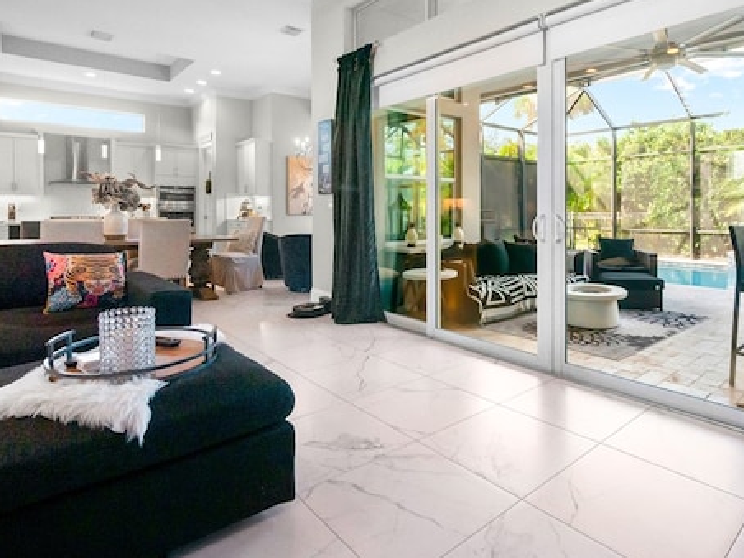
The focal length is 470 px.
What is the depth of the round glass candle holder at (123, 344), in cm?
159.3
